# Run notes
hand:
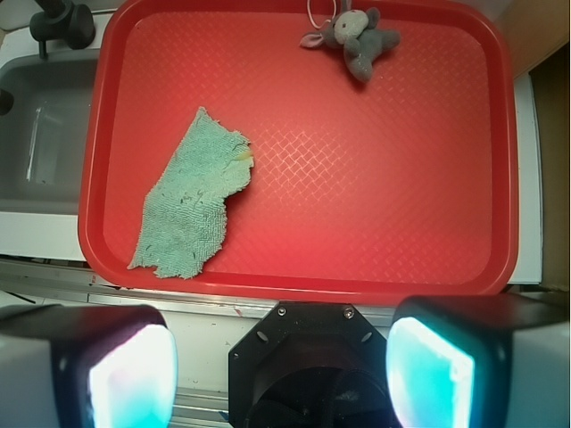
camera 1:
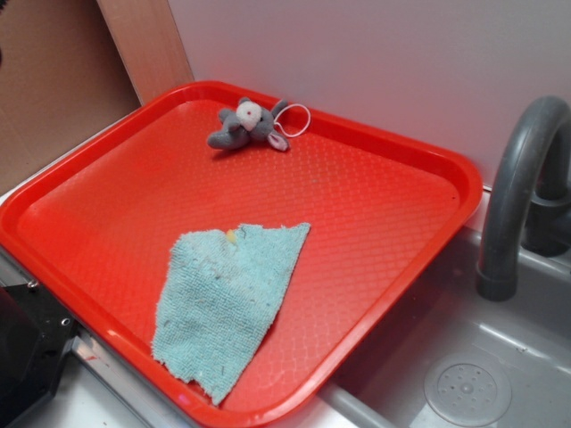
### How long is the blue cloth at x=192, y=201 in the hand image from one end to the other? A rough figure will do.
0.15 m.

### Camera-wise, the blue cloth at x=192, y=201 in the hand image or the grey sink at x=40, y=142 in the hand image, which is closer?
The blue cloth.

